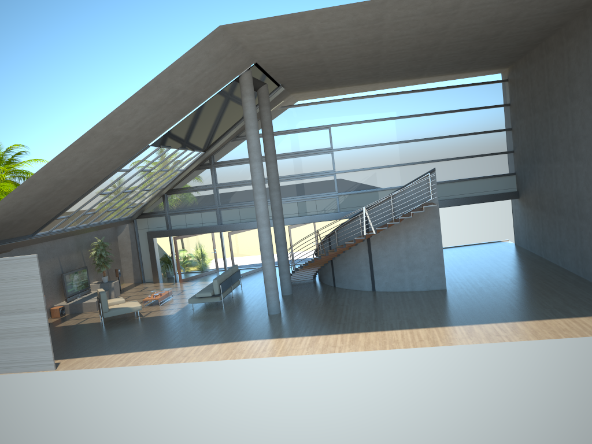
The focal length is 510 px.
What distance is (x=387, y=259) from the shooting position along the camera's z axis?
15.7 metres

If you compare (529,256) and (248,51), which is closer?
(248,51)

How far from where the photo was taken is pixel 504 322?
11.7m

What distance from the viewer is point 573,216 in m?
15.0

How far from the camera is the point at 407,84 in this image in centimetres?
2121

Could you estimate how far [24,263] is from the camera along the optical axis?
1186cm

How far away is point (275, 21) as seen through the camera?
10.8 m

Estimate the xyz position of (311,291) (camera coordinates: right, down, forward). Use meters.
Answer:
(0.53, 2.32, 17.23)

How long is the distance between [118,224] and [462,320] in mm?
14735

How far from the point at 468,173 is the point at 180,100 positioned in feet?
40.8

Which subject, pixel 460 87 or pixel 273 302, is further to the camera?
pixel 460 87

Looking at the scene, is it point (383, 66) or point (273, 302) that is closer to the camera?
point (273, 302)

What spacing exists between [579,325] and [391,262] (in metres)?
5.81

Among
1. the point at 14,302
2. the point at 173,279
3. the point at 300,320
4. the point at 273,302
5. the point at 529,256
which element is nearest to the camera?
the point at 14,302

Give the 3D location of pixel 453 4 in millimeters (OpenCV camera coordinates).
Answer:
(3398, -4695, 11057)

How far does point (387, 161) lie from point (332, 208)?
2.87 metres

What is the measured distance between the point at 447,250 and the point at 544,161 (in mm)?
6147

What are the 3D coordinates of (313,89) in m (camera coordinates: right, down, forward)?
(0.65, -5.09, 19.65)

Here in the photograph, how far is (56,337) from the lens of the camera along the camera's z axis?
1507 centimetres

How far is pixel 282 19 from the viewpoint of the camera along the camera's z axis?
1071 cm

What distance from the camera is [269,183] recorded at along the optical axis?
16806 millimetres

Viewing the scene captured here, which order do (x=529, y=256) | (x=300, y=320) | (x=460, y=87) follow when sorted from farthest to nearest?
(x=460, y=87) > (x=529, y=256) > (x=300, y=320)

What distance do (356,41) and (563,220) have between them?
8562mm
